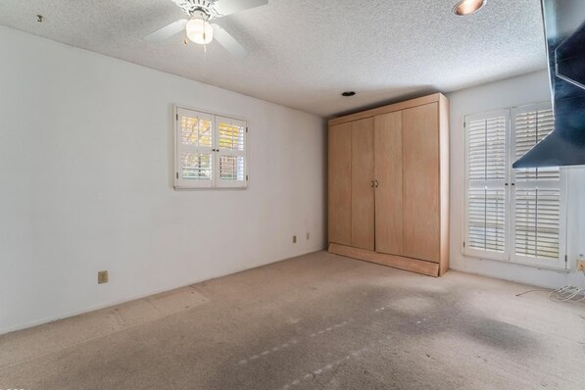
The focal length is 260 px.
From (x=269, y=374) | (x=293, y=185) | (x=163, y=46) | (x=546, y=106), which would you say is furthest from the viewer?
(x=293, y=185)

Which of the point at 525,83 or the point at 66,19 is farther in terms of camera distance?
the point at 525,83

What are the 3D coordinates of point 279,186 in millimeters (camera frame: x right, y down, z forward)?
(-201, -130, 4081)

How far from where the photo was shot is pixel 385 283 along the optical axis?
308cm

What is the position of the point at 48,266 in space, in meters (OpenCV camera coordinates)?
(-2.09, 0.61, 2.20)

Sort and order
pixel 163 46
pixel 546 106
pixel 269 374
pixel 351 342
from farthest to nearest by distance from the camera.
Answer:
pixel 546 106 → pixel 163 46 → pixel 351 342 → pixel 269 374

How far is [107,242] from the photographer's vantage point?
8.21ft

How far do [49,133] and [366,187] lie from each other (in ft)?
12.4

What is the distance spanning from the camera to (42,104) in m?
2.19

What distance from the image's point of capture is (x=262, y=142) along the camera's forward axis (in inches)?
151

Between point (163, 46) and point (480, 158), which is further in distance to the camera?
point (480, 158)

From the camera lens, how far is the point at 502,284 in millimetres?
3021

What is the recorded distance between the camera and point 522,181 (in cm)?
300

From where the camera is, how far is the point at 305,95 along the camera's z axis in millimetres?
3650

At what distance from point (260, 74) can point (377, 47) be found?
1.28 meters

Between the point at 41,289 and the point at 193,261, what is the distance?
4.33 feet

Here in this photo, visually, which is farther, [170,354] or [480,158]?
[480,158]

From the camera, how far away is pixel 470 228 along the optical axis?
3422mm

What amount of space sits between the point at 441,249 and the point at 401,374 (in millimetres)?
2218

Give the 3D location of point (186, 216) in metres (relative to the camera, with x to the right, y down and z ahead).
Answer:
(-1.25, 0.25, 3.06)

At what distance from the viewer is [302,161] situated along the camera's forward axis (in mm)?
4458

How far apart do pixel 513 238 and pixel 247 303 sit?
314 cm

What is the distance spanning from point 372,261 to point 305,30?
10.3 feet
